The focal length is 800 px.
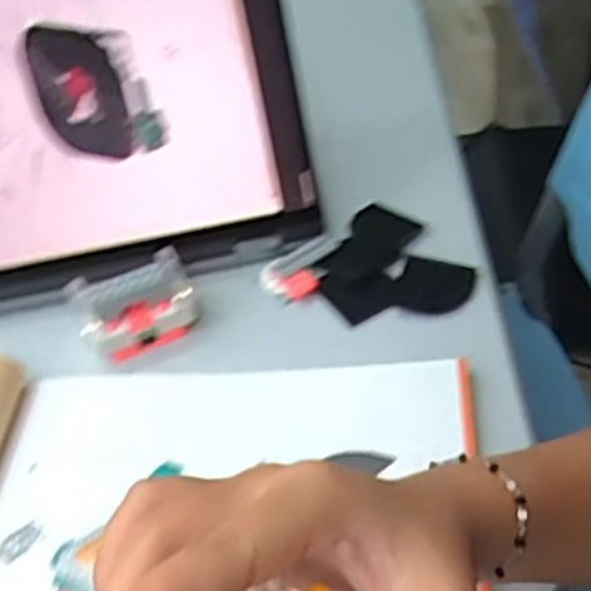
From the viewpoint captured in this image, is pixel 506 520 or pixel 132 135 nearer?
pixel 506 520

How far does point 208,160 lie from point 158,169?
0.032m

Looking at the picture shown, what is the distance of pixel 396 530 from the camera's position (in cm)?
23.2

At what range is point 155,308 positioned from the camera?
49.7cm

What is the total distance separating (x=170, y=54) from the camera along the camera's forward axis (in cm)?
48.6

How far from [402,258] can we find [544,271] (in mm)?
401

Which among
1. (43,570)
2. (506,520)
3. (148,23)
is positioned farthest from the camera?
(148,23)

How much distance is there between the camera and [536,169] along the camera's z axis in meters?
1.353

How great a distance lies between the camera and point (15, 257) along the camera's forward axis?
0.532 m

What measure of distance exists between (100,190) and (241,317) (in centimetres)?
11.8

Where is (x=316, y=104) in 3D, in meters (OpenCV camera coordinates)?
(0.029, -0.242, 1.049)

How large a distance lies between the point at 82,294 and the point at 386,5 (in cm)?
55.1

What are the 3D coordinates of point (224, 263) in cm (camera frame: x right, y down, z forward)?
(-4.6, -2.0, 54.2)

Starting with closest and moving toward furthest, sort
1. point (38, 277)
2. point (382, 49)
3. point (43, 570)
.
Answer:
1. point (43, 570)
2. point (38, 277)
3. point (382, 49)

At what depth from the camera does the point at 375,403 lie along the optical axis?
46.5 centimetres

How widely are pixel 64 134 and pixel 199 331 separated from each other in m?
0.143

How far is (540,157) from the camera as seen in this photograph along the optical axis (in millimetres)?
1379

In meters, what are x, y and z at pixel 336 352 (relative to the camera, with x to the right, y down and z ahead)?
(0.026, 0.035, 0.485)

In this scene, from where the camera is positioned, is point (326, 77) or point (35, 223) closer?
point (35, 223)

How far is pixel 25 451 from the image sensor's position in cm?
45.0

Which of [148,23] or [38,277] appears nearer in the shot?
[148,23]

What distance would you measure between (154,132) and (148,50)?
47mm

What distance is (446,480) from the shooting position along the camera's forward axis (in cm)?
28.9
